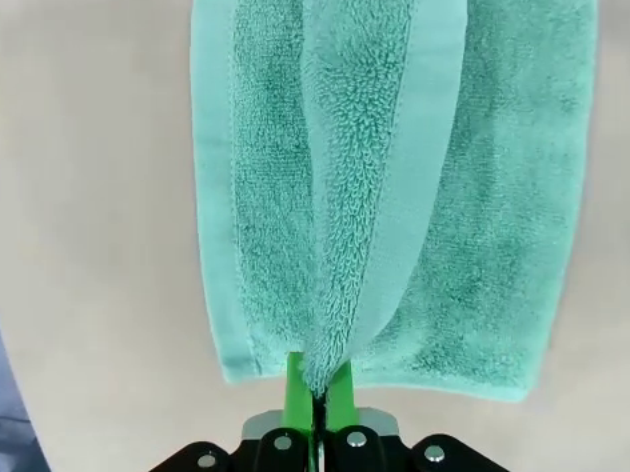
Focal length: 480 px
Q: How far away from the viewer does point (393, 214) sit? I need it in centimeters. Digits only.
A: 15.1
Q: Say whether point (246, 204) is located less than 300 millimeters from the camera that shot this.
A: Yes.
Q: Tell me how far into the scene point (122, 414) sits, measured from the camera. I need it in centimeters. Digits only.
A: 24.0
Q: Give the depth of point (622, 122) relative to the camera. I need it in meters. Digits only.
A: 0.184
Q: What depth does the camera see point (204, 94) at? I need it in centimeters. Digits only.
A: 18.5
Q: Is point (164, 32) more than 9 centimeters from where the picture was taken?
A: Yes.
